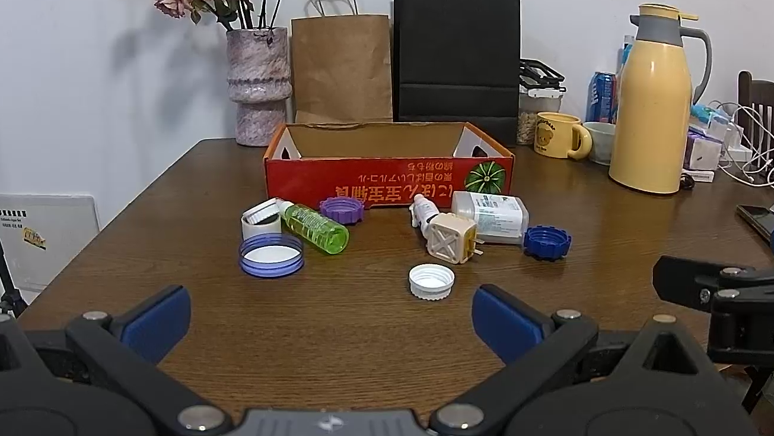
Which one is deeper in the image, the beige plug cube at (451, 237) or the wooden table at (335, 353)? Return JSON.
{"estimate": "beige plug cube"}
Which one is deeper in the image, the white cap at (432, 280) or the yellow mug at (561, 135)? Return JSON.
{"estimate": "yellow mug"}
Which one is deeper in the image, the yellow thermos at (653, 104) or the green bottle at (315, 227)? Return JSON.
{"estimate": "yellow thermos"}
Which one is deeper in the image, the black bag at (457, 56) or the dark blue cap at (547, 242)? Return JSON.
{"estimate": "black bag"}
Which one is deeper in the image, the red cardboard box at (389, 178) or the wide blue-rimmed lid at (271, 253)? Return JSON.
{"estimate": "red cardboard box"}
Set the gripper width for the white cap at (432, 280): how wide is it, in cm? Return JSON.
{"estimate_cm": 4.1}
